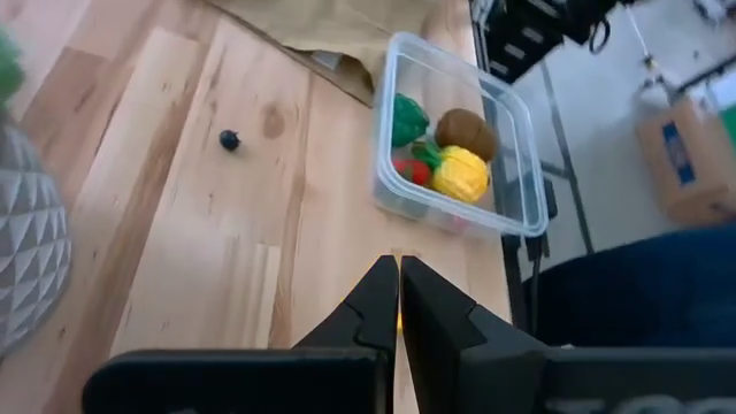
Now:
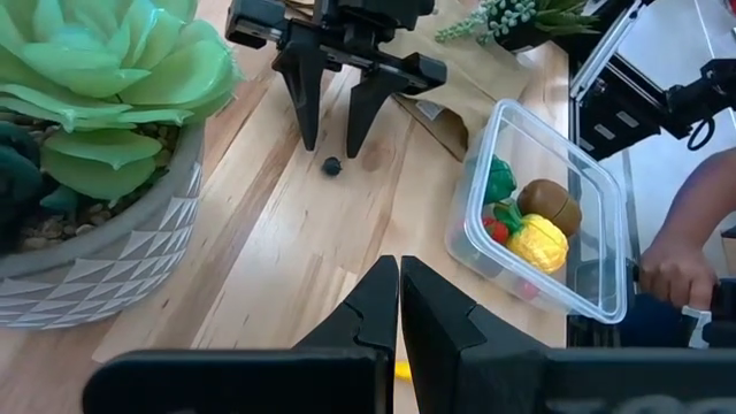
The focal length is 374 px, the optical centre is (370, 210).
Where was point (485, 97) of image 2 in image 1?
[386, 35]
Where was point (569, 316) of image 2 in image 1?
[502, 239]
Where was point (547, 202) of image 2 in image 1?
[462, 132]
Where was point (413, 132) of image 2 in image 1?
[314, 87]
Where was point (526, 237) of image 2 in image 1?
[446, 171]
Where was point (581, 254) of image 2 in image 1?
[506, 175]
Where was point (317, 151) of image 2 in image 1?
[210, 126]
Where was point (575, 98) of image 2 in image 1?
[478, 21]
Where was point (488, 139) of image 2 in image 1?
[387, 77]
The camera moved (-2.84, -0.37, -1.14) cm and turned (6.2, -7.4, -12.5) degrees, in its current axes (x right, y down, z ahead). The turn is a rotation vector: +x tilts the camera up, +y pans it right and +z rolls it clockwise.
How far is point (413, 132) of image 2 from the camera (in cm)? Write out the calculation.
In image 1: (314, 87)
Lens distortion: small
Without the rotation = (314, 87) rotated by (-6.2, 7.4, 12.5) degrees = (386, 127)
Disparity in x = 386 - 413 = -27 px
Pixels from centre = 386 - 370 = 16 px
Depth = (focal length × move right - pixels from centre × move ahead) / disparity = (374 × (-2.84) - 16 × (-1.14)) / (-27) = (-1062.16 - (-18.24)) / (-27) = -1043.92 / (-27) = 38.7 cm
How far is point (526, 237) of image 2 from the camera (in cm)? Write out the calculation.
In image 1: (446, 171)
Lens distortion: small
Without the rotation = (446, 171) rotated by (-6.2, 7.4, 12.5) degrees = (500, 234)
Disparity in x = 500 - 526 = -26 px
Pixels from centre = 500 - 370 = 130 px
Depth = (focal length × move right - pixels from centre × move ahead) / disparity = (374 × (-2.84) - 130 × (-1.14)) / (-26) = (-1062.16 - (-148.2)) / (-26) = -913.96 / (-26) = 35.2 cm
